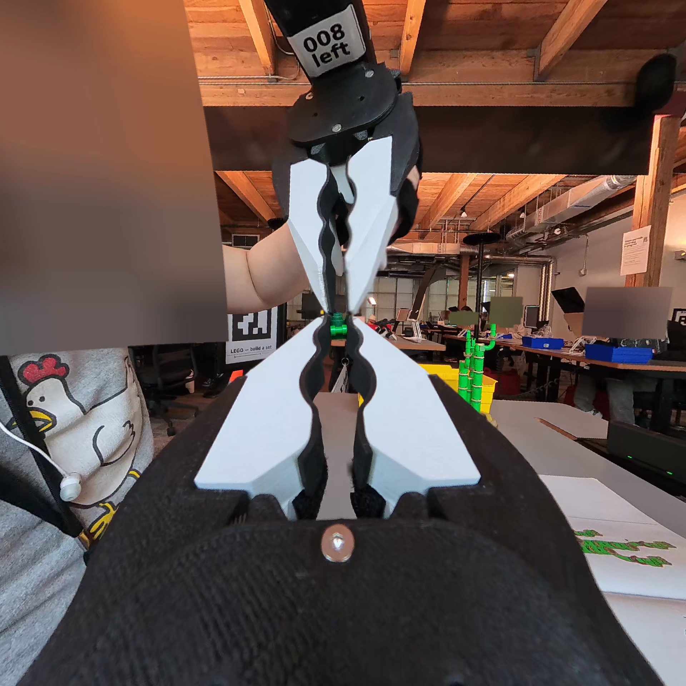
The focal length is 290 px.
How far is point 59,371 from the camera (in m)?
0.24

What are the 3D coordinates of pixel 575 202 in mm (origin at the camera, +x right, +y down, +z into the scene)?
(3238, -1962, 4016)

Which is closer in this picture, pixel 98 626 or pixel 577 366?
pixel 98 626

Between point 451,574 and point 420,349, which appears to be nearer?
point 451,574

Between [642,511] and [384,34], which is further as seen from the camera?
[384,34]

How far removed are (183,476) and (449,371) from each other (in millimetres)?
832

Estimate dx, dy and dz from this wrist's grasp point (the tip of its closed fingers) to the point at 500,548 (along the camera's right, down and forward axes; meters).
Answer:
(0.029, 0.049, -0.104)

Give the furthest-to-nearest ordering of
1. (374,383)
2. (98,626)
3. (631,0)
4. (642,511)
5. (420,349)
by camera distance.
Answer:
(631,0) → (420,349) → (642,511) → (374,383) → (98,626)

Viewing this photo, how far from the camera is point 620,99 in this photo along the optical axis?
2.65m

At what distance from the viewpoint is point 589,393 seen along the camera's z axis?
238.0 centimetres

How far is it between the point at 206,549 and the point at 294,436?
0.03m

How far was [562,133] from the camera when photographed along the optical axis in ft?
8.76

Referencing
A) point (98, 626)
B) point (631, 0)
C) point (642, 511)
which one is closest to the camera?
point (98, 626)

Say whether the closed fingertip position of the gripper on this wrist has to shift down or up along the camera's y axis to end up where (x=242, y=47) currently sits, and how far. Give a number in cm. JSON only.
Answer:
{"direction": "up", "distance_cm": 271.5}

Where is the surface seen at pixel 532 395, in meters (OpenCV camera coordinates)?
(2.204, 0.608, 3.341)

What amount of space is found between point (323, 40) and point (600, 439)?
766 mm

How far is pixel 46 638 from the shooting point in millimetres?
196

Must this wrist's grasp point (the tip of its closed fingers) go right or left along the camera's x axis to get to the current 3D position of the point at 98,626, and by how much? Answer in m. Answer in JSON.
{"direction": "left", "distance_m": 0.036}

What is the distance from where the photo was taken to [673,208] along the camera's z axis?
463.1cm

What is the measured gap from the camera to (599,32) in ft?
8.05

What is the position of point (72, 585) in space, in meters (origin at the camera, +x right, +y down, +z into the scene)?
(-0.205, 0.184, 0.218)

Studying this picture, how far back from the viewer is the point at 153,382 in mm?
2208

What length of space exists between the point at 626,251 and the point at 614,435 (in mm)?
3630

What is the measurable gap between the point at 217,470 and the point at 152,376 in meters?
2.62

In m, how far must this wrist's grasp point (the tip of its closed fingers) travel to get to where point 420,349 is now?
1.79

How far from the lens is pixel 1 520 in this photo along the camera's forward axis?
0.19m

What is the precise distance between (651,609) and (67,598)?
1.451ft
